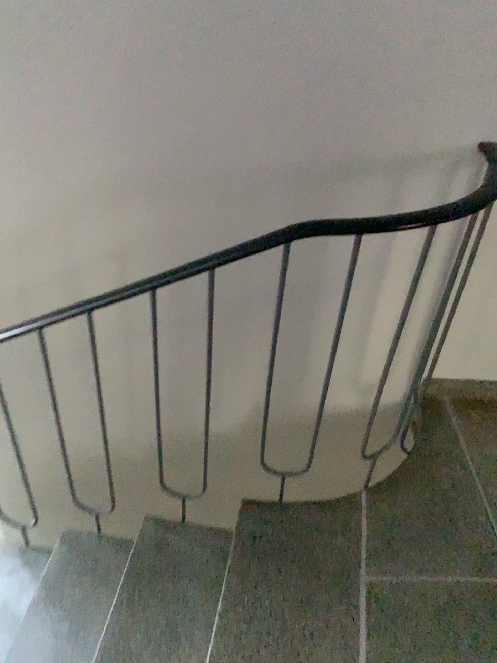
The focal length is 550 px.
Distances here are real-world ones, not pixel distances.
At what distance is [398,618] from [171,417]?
1.05m

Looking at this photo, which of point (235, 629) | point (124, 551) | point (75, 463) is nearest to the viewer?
point (235, 629)

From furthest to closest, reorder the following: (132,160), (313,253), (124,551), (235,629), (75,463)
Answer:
(75,463) > (124,551) > (313,253) > (132,160) > (235,629)

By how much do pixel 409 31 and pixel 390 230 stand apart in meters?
0.52

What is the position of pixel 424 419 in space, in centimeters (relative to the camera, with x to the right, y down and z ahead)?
(65, 35, 201)

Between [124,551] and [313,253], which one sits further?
[124,551]

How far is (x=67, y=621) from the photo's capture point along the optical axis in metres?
1.67

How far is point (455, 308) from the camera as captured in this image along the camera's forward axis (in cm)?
177

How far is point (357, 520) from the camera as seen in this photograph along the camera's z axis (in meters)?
1.60

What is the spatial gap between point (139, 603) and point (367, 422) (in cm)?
83

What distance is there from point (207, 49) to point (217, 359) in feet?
3.25

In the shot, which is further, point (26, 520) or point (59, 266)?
point (26, 520)

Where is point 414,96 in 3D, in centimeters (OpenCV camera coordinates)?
(42, -58, 139)

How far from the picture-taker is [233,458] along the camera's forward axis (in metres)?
2.26

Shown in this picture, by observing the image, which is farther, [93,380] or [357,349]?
[357,349]

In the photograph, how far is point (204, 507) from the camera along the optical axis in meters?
2.45

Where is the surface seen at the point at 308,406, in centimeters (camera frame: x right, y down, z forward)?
(22, 31, 205)

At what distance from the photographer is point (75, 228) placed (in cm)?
162

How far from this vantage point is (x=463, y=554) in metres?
1.53

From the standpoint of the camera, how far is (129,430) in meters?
2.15

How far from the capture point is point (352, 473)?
7.49ft

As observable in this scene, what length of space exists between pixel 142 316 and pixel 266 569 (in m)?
0.86

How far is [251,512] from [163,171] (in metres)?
1.00
